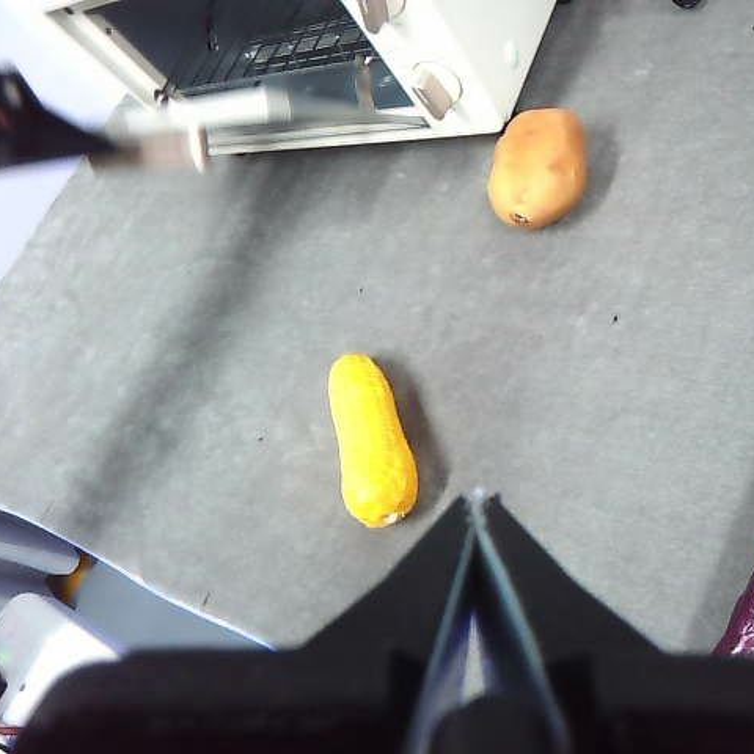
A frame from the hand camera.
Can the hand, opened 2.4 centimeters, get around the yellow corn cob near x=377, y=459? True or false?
false
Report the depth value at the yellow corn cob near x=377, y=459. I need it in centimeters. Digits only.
42.2
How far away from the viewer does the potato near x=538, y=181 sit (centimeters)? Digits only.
45.3
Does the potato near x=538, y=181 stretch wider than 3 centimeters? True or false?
true
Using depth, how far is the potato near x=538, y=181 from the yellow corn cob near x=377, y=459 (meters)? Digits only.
0.203
